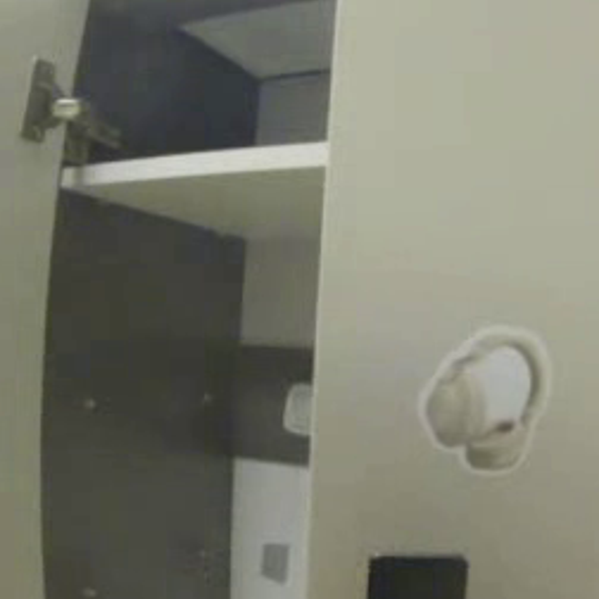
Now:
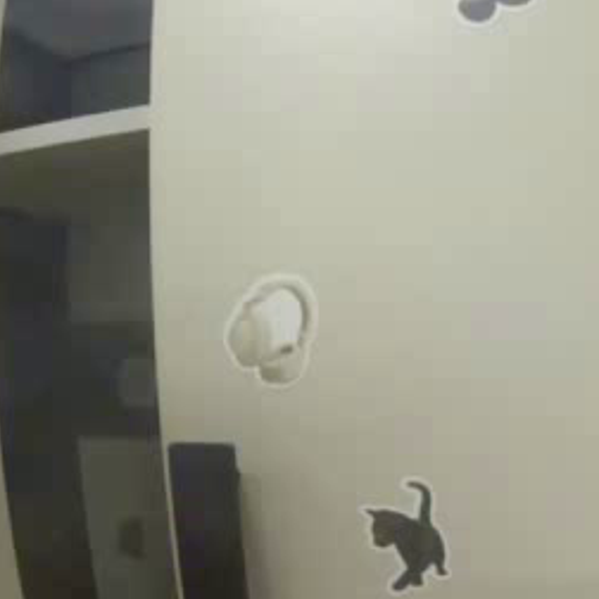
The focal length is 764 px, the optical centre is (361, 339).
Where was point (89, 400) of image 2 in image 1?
[252, 418]
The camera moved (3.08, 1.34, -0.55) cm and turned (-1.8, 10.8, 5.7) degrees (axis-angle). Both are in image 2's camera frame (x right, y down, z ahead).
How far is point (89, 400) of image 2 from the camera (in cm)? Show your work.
Same point in image 1: (252, 418)
Lens distortion: too large to triangulate
Estimated depth ≈ 68.5 cm
